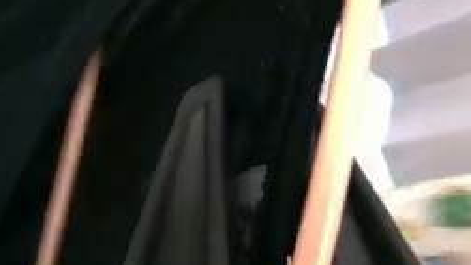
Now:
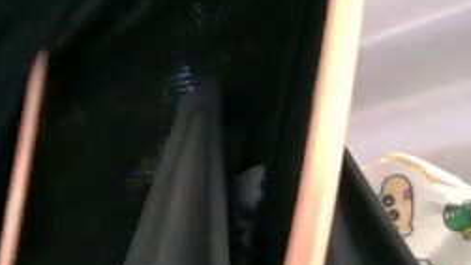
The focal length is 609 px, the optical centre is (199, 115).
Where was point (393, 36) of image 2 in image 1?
out of view
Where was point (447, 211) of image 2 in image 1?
out of view
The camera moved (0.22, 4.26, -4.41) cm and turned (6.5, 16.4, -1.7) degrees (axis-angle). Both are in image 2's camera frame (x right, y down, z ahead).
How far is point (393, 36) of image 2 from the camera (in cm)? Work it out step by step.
Same point in image 1: out of view, so can't triangulate
Depth ≈ 134.1 cm
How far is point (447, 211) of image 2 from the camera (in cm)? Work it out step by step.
Same point in image 1: out of view, so can't triangulate
Depth ≈ 50.3 cm
